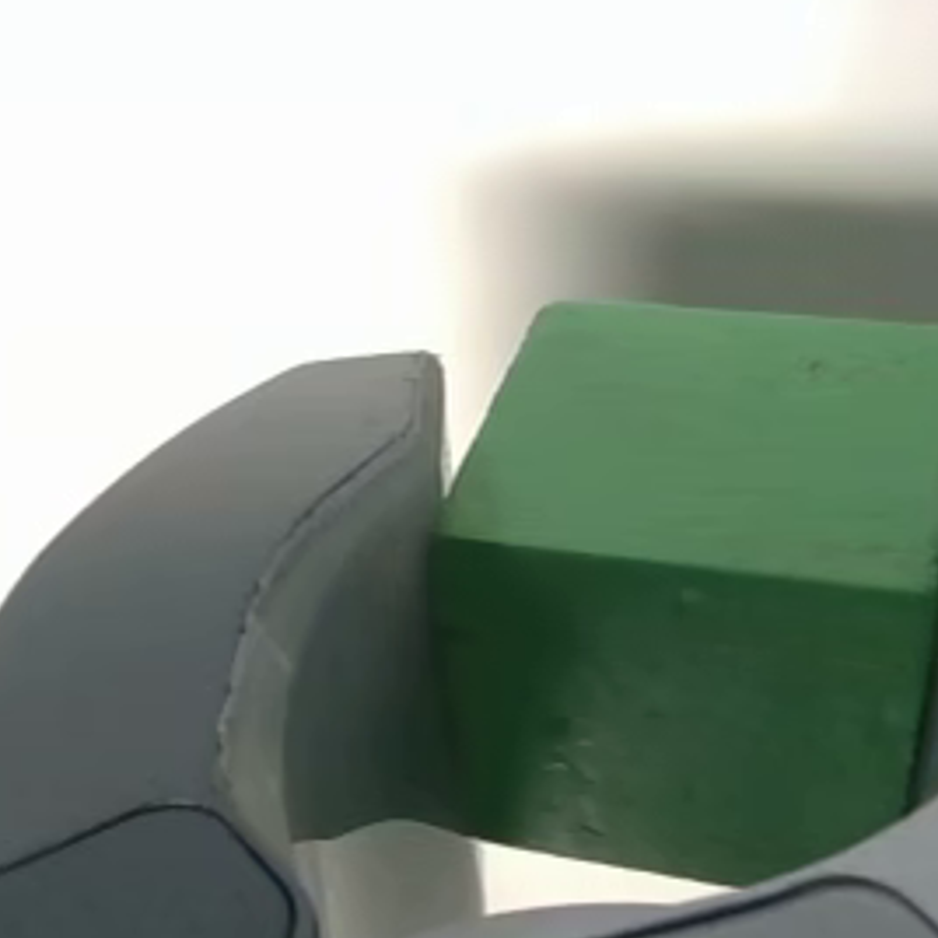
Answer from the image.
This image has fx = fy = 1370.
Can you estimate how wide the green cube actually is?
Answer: About 3.7cm
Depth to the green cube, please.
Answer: About 10.1cm
